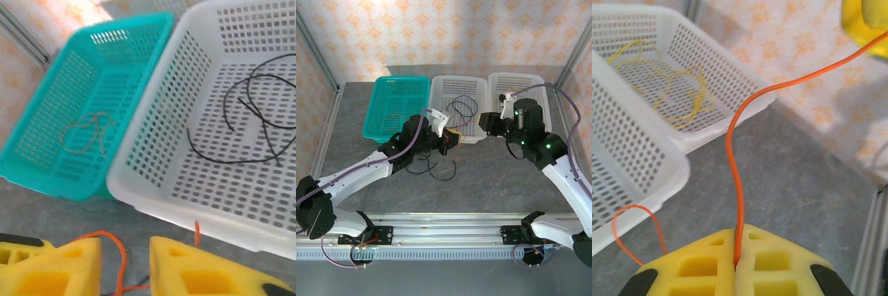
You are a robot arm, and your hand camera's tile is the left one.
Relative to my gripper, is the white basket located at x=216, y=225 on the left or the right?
Right.
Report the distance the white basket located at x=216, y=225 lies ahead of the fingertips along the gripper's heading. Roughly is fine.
Approximately 16 centimeters.
